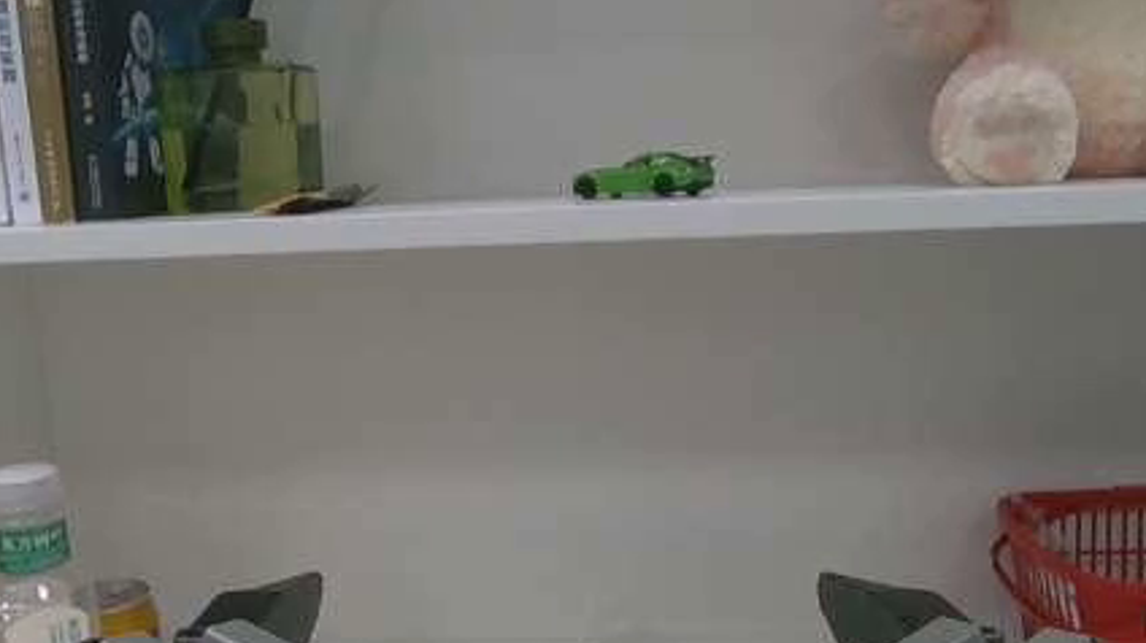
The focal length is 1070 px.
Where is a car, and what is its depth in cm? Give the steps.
Location: (644, 179)
Opposite edges: (573, 178), (714, 173)
Size in pixels = sqrt((714 - 573)^2 + (178 - 173)^2) = 141 px
Real size ≈ 8.1 cm
Distance from the camera = focal length * real size / size in pixels = 1070 * 8.1 / 141 = 61.5 cm
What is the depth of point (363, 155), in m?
0.777
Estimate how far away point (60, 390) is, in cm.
82.5
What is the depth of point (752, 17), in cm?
73.8
